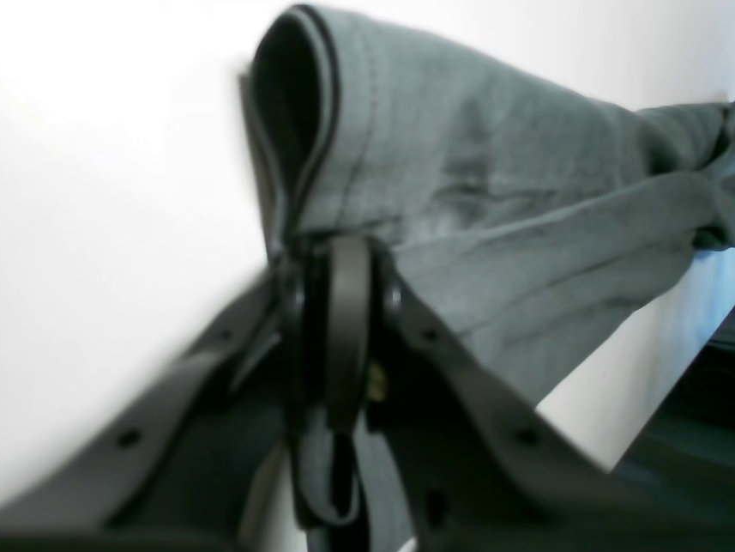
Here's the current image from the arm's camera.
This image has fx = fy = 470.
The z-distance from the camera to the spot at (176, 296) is 110 millimeters.
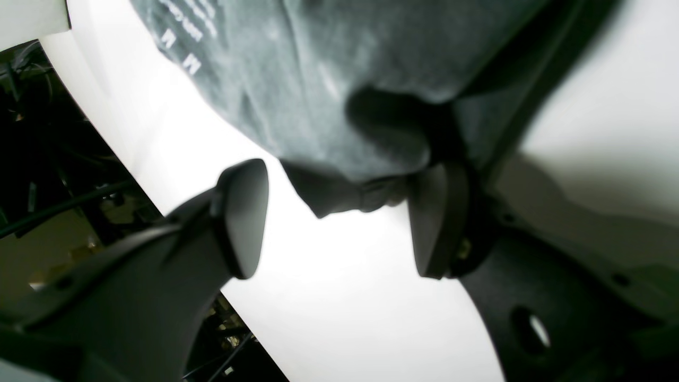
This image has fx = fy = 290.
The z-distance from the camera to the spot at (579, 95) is 75 millimeters.
